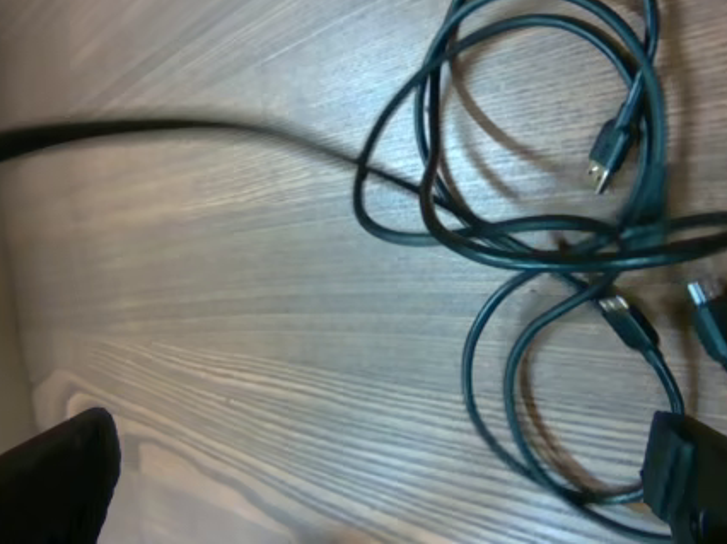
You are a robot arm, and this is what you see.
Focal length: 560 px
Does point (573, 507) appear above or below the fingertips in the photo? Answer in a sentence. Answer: In the photo, point (573, 507) is below the fingertips.
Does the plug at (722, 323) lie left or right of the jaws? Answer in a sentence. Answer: The side of the gripper that the plug at (722, 323) is on is the right.
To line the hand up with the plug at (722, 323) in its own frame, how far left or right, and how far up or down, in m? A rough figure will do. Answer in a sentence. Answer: The sideways and vertical offset from the gripper's axis to the plug at (722, 323) is 0.13 m right and 0.05 m down.
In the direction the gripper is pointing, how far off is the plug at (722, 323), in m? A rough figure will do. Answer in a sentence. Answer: To be level with the plug at (722, 323), the gripper must still advance 0.12 m.
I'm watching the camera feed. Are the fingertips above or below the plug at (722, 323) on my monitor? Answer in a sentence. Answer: In the picture, the fingertips are below the plug at (722, 323).
